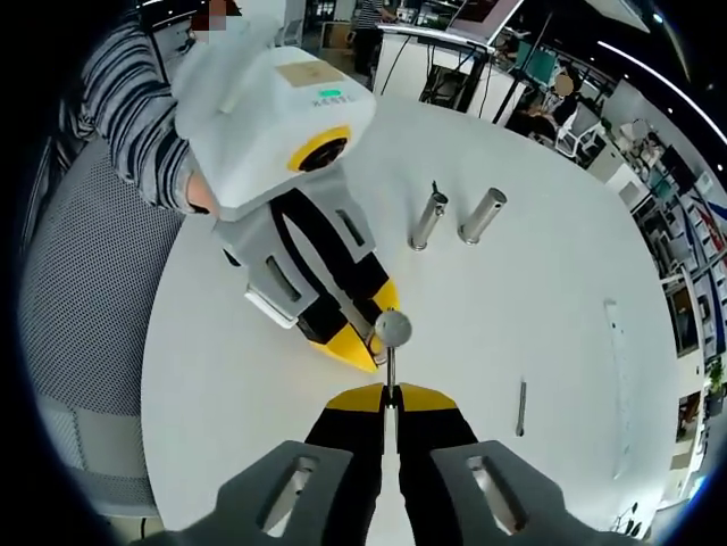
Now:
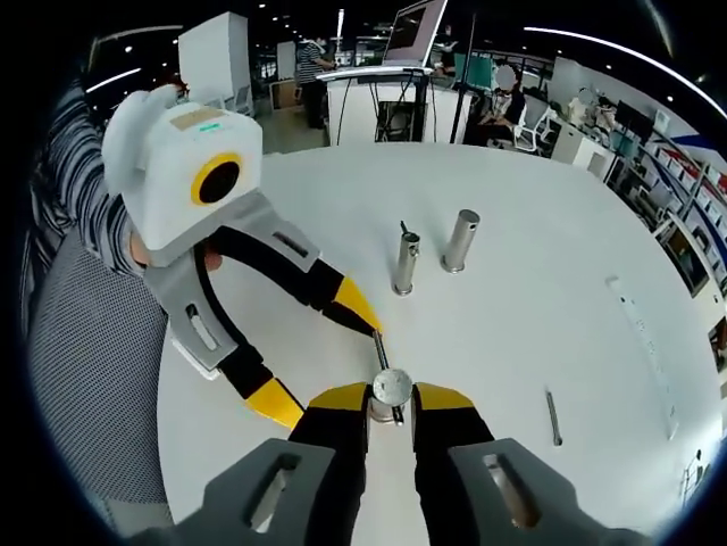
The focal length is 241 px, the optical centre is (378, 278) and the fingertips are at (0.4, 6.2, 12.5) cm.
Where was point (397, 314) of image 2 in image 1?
[408, 266]
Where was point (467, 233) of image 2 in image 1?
[491, 210]
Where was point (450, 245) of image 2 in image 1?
[472, 217]
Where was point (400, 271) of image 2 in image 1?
[420, 226]
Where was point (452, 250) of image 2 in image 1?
[472, 222]
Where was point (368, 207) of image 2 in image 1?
[403, 161]
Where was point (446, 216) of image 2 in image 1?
[473, 190]
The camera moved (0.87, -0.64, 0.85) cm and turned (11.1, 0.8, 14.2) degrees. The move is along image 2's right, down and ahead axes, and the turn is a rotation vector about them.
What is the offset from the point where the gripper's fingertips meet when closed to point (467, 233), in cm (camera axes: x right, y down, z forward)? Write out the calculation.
Same point in image 1: (491, 210)
Lens distortion: too large to triangulate
Estimated depth ~ 19.7 cm
Right of the camera ~ 7.8 cm
Down from the camera ~ -3.9 cm
From the fingertips = (right, down, depth) - fingertips = (7.8, -3.9, 19.7) - (0.4, 6.2, 12.5) = (7.4, -10.1, 7.2) cm
Would closing now pinch that exact spot? no
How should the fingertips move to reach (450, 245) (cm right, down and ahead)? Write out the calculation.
Same point in image 1: (472, 217)
Lens distortion: small
Without the rotation = (472, 217) rotated by (-11.1, -0.8, -14.2) degrees = (453, 245)
Shift in x = 453 - 450 = 3 px, too small to triangulate
Estimated depth ~ 22.0 cm
Right of the camera ~ 6.9 cm
Down from the camera ~ -3.1 cm
From the fingertips = (right, down, depth) - fingertips = (6.9, -3.1, 22.0) - (0.4, 6.2, 12.5) = (6.5, -9.3, 9.5) cm
Would closing now pinch that exact spot? no
